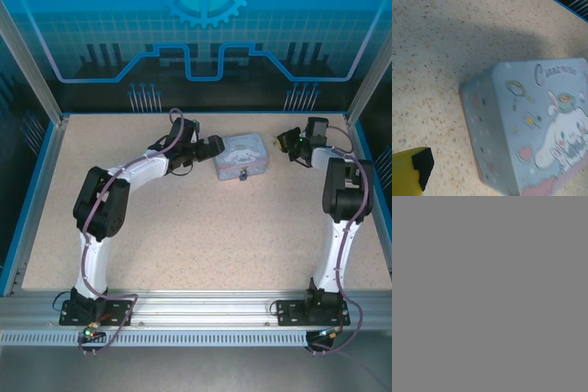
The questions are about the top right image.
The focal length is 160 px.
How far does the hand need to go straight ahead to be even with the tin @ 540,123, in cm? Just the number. 5.5
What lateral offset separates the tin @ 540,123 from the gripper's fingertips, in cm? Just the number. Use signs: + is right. +2.8
